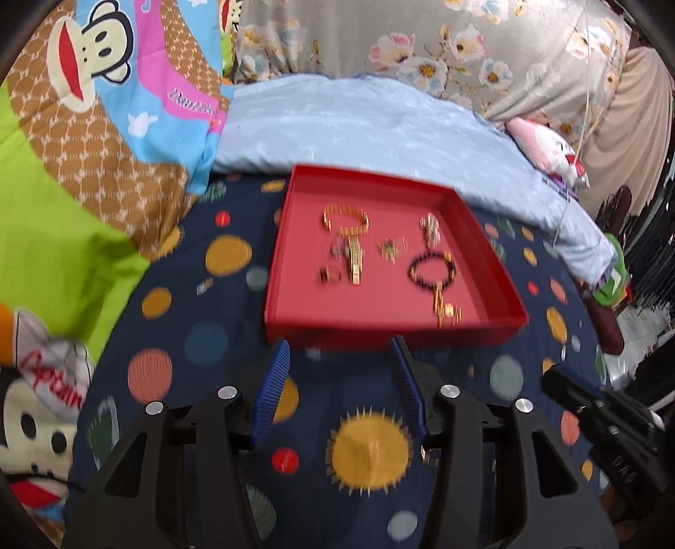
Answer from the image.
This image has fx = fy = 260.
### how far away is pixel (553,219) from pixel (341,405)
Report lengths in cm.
They're about 60.1 centimetres apart.

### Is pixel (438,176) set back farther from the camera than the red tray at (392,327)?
yes

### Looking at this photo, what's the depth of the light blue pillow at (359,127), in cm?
Roughly 50.7 centimetres.

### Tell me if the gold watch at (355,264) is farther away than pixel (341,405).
yes

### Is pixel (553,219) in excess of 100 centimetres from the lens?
no

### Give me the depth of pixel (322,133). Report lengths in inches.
Somewhere near 17.4 inches.

